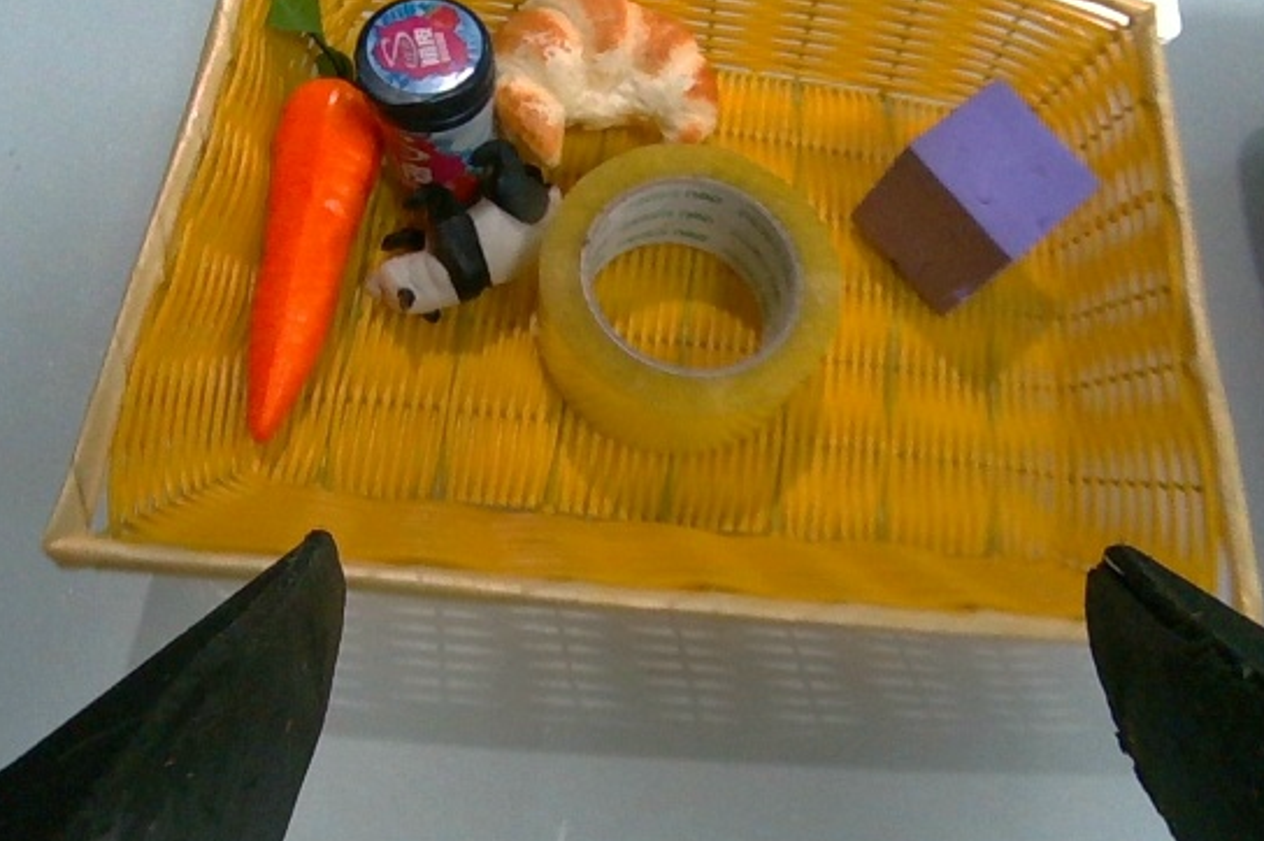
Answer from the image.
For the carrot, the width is 3.0 centimeters.
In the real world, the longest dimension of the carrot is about 12.4 centimeters.
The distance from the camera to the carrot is 33.6 centimeters.
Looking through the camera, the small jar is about 30.7 centimeters away.
